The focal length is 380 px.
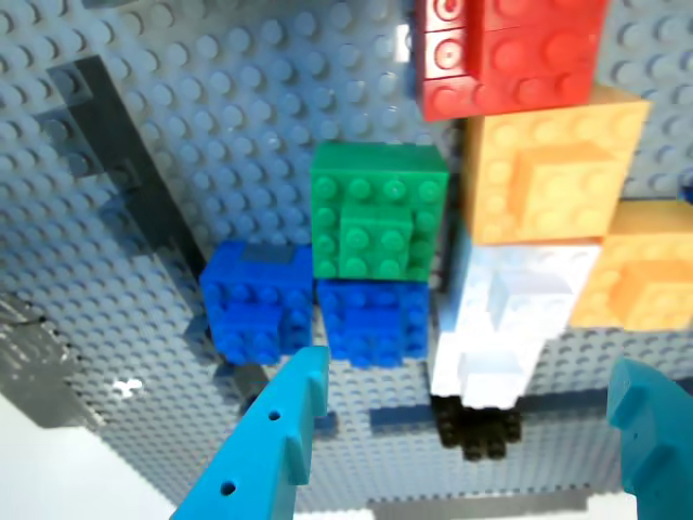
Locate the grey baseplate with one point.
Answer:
[218, 108]

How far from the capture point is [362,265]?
0.283 feet

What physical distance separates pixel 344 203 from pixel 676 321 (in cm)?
8.7

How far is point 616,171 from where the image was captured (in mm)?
73

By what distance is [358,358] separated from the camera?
10.5 centimetres

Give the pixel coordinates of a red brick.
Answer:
(509, 55)

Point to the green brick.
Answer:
(379, 211)

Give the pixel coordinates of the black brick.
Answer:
[476,428]

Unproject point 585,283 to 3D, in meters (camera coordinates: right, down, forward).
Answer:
(0.061, 0.006, 0.098)

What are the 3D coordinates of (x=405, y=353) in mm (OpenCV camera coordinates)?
(17, 29, 115)

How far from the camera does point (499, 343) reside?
0.377 feet

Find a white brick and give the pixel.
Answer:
(498, 314)

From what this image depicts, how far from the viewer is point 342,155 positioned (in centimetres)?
9.1

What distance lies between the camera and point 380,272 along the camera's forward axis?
0.289ft

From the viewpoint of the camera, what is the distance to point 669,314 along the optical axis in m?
0.093

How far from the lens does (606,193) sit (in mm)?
76
